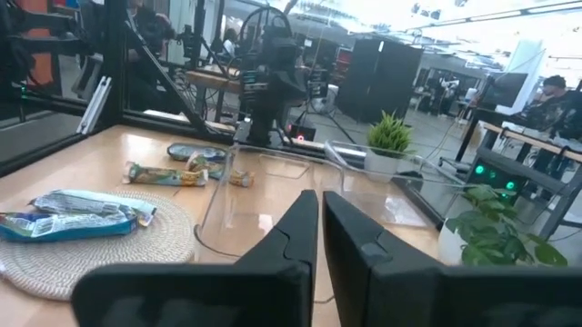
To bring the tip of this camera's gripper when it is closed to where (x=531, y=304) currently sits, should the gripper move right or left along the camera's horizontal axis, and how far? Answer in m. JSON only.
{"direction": "right", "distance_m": 0.019}

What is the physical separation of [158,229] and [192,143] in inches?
14.58

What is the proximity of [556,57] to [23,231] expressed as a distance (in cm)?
526.3

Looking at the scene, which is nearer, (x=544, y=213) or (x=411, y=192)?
(x=411, y=192)

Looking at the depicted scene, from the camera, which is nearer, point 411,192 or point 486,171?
point 411,192

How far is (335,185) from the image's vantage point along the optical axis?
0.651 meters

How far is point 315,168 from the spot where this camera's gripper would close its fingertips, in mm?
618

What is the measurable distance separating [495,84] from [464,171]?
1.226m

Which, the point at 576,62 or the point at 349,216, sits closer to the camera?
the point at 349,216

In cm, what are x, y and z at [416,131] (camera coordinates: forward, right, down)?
(488.9, 212.4, -51.3)

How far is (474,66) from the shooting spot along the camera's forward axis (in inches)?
175.71

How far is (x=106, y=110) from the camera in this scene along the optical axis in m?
0.690

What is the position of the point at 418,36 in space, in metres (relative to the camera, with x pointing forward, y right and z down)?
(4.689, 2.075, -2.008)

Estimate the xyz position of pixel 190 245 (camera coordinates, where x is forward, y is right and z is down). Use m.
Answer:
(0.355, -0.119, 0.101)

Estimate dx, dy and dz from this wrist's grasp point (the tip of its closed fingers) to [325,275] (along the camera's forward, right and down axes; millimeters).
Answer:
(255, 34, 122)

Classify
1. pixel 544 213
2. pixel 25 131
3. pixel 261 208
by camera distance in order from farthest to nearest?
pixel 544 213 → pixel 25 131 → pixel 261 208

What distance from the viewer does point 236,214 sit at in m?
0.453

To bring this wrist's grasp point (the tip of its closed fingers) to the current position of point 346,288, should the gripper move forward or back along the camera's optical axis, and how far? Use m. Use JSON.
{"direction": "back", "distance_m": 0.033}

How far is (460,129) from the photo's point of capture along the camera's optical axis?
14.853 feet

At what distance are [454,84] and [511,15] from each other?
110.8 cm

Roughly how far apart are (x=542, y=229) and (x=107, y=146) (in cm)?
353.1

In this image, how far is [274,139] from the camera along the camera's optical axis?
0.768 metres

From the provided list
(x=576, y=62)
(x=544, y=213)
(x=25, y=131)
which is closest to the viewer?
(x=25, y=131)

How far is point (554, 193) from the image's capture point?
2647 millimetres

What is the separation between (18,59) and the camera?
0.664m

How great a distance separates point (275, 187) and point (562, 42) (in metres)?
5.113

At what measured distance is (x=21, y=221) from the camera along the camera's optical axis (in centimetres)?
29.9
